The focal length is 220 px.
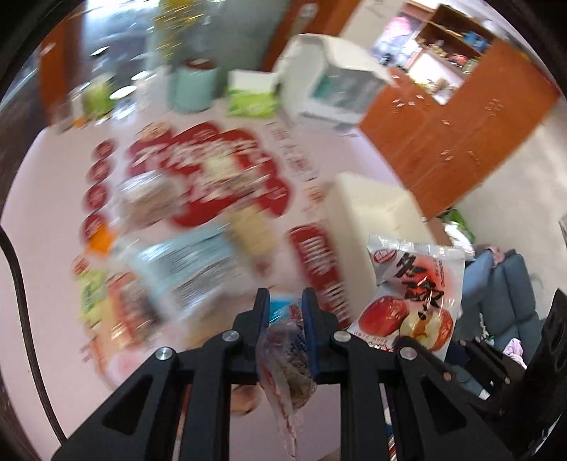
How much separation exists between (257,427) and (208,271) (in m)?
0.232

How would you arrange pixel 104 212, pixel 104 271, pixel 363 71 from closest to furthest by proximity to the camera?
pixel 104 271 → pixel 104 212 → pixel 363 71

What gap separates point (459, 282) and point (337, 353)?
0.440ft

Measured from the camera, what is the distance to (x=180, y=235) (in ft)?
0.977

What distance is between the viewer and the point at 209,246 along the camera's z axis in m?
0.284

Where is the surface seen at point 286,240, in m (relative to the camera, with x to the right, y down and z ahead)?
(0.007, 0.001, 0.380)

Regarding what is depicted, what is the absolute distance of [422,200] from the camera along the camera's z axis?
1.657 m

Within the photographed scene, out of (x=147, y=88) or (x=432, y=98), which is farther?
(x=432, y=98)

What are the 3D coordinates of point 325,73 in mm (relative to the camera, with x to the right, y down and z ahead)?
(105, -403, 404)

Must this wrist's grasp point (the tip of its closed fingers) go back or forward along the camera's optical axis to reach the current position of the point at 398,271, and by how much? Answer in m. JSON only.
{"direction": "forward", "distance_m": 0.029}

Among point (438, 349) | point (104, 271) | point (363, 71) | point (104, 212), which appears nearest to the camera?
point (438, 349)

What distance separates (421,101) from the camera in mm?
1339

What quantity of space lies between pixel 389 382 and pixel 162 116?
610 millimetres

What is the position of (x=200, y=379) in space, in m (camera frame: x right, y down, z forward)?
(-0.026, 0.044, 0.055)

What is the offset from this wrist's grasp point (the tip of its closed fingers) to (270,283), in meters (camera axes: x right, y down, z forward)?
(-0.018, 0.032, 0.202)

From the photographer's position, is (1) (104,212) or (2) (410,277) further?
(1) (104,212)

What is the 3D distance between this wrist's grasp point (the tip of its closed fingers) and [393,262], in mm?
99

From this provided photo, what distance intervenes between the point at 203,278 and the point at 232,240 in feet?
0.270

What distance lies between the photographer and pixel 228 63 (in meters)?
0.464

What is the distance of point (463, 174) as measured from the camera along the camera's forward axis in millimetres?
1255

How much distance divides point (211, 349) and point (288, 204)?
0.371 meters

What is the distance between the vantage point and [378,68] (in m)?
0.417

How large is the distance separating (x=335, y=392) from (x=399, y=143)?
2088 mm

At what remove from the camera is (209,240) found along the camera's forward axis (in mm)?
295

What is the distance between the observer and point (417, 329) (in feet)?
0.444

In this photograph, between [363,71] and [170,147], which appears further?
[363,71]

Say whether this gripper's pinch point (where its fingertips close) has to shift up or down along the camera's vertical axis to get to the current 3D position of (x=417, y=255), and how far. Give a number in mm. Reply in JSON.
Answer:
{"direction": "up", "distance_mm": 23}
